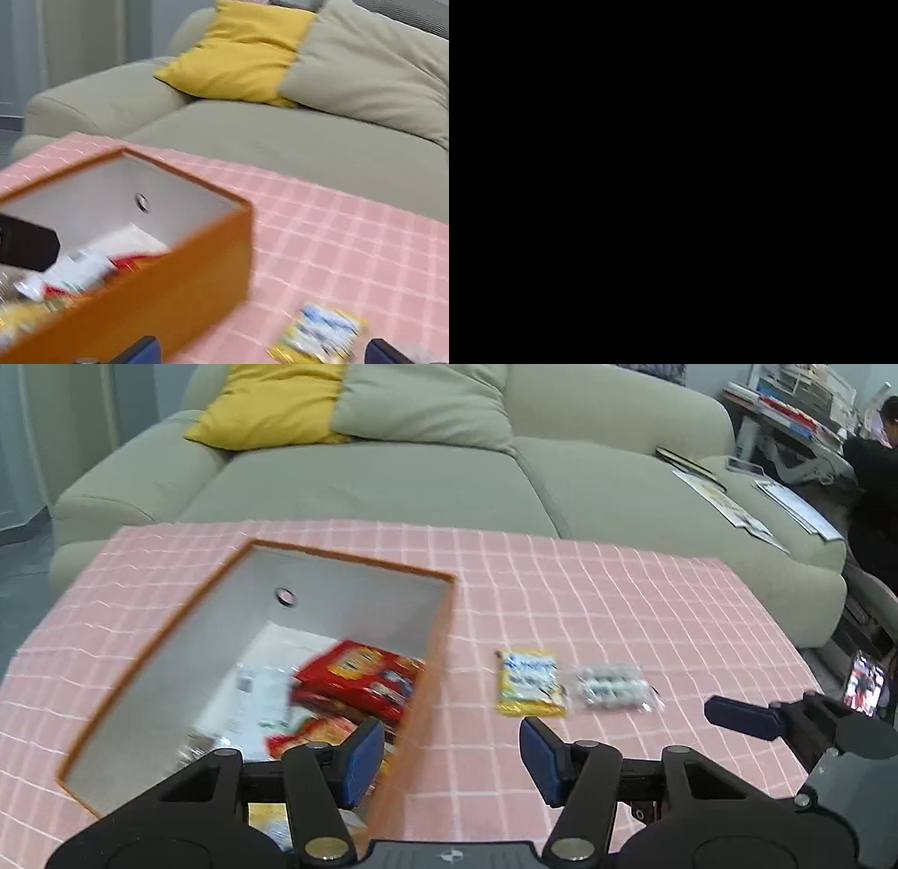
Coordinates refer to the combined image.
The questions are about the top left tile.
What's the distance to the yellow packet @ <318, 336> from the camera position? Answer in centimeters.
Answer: About 33.3 cm.
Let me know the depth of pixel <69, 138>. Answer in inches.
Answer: About 33.2 in.
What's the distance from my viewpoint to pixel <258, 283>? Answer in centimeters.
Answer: About 41.9 cm.
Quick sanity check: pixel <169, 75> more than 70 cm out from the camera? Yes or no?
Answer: Yes.
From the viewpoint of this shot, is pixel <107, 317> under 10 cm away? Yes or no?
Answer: No.
